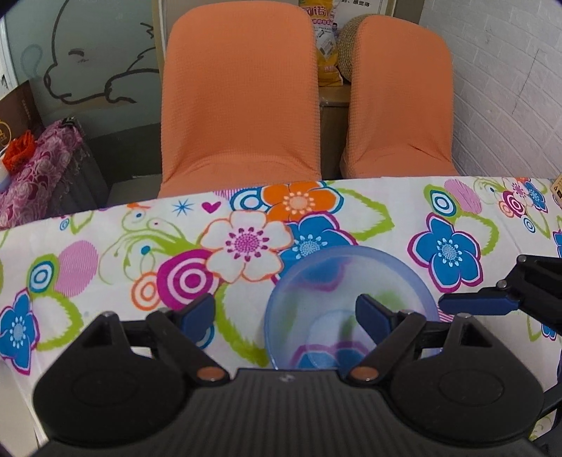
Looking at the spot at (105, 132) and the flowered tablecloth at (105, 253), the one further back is the spot at (105, 132).
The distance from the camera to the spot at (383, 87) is 583 mm.
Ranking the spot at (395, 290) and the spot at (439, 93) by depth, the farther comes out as the spot at (439, 93).
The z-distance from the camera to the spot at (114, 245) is 189 mm.
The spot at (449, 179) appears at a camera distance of 280 mm.
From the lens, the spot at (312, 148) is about 595 mm away.
